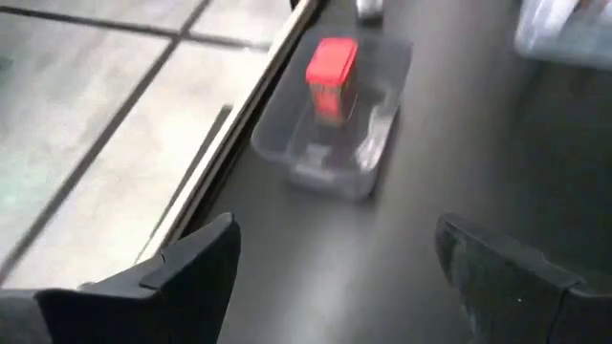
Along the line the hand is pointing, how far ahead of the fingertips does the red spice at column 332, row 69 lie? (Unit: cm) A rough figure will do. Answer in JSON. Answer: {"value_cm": 28}
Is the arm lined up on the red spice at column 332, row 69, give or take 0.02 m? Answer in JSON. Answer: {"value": false}
